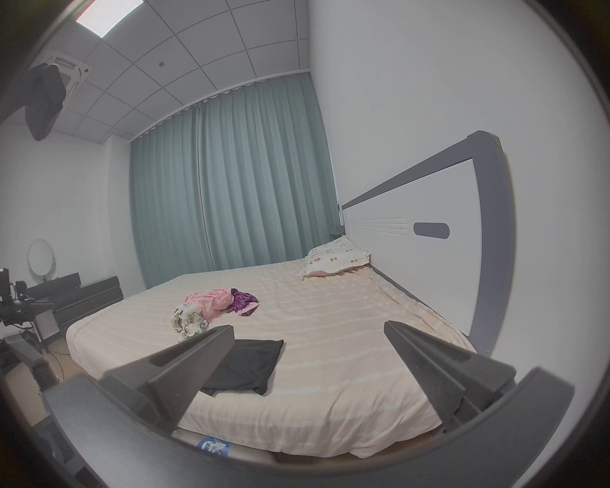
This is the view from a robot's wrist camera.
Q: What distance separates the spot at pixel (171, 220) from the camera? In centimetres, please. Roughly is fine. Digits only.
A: 196
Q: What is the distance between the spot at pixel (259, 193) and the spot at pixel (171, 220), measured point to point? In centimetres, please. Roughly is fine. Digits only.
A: 139
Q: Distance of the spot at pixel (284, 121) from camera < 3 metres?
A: Yes.
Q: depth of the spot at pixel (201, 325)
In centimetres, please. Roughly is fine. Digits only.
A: 54
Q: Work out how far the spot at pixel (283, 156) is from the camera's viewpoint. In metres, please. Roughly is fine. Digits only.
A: 1.84
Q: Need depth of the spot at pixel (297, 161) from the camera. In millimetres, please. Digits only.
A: 1851
